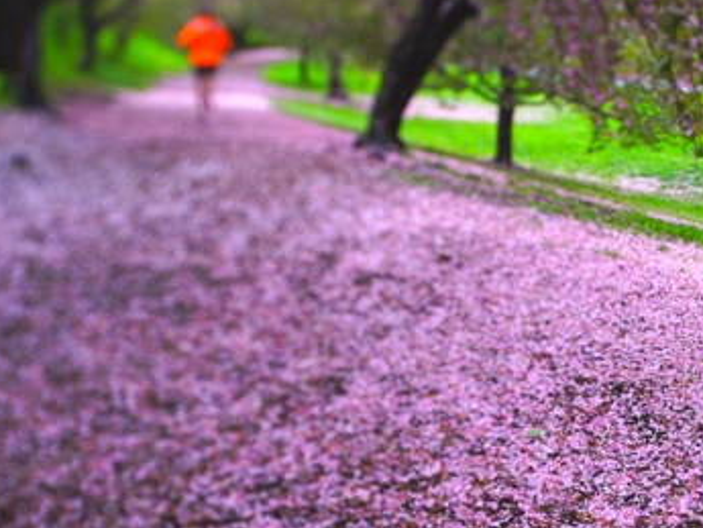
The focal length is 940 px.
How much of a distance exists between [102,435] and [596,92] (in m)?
4.36

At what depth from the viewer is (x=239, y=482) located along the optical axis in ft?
16.2

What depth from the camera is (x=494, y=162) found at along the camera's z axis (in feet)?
14.8

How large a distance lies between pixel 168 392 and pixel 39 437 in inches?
39.1

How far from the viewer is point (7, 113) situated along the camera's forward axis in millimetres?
18291

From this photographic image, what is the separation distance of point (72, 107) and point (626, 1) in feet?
62.2

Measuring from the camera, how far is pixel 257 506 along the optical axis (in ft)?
14.8

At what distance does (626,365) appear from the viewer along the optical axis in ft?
7.34

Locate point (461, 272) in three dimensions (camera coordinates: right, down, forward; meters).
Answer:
(0.54, 0.04, 4.60)

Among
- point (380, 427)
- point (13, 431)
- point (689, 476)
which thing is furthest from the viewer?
point (13, 431)

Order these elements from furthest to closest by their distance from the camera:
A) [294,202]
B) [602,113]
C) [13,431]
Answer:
[294,202]
[13,431]
[602,113]

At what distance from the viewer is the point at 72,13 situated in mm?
35026

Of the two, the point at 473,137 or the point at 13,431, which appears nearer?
the point at 473,137

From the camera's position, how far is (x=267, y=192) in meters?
11.7

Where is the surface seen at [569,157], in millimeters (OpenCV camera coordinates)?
(815, -398, 3445)

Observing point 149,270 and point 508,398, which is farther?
point 149,270

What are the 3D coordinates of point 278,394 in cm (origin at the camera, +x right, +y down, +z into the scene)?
(-45, 81, 588)

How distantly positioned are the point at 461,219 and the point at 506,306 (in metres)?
2.04

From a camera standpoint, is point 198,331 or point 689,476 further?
point 198,331

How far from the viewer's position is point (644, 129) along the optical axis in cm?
294

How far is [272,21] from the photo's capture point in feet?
88.0

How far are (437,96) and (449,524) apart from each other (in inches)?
228

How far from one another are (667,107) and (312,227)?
6.51 meters
